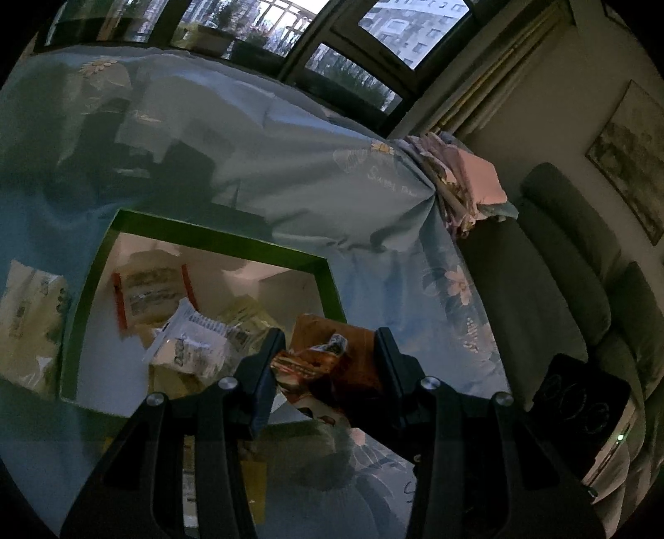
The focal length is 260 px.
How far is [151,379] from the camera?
176 mm

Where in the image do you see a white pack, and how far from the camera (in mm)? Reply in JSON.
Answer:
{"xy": [189, 344], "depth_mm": 165}

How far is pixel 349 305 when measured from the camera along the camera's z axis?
40.3 centimetres

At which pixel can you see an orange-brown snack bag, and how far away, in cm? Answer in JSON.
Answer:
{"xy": [332, 361], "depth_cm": 10.1}

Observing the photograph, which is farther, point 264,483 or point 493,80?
point 493,80

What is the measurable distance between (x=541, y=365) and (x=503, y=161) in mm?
913

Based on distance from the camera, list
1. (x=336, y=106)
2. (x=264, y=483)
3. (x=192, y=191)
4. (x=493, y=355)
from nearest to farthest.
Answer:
1. (x=264, y=483)
2. (x=192, y=191)
3. (x=493, y=355)
4. (x=336, y=106)

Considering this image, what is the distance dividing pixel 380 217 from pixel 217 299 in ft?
1.39

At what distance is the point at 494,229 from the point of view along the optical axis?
75.8cm

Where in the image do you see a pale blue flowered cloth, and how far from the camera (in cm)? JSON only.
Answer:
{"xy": [316, 174], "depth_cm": 46.1}

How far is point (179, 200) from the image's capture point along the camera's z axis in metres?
0.34

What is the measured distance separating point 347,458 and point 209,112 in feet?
1.68

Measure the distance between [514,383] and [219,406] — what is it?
83.1 centimetres

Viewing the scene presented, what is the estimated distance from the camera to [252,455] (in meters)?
0.18

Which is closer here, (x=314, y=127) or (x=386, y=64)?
(x=314, y=127)

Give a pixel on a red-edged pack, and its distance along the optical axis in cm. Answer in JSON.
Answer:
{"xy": [150, 290], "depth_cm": 22.5}

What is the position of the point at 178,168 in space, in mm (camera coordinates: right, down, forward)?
(-246, -162, 327)

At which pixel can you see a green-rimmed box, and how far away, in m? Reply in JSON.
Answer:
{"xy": [216, 239], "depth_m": 0.266}

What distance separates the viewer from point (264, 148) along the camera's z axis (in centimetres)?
38.6

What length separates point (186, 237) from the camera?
0.822ft

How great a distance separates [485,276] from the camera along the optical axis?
0.73 m

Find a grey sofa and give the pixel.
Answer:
(560, 290)

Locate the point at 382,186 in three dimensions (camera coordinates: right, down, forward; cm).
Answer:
(11.1, -19.2, 55.2)
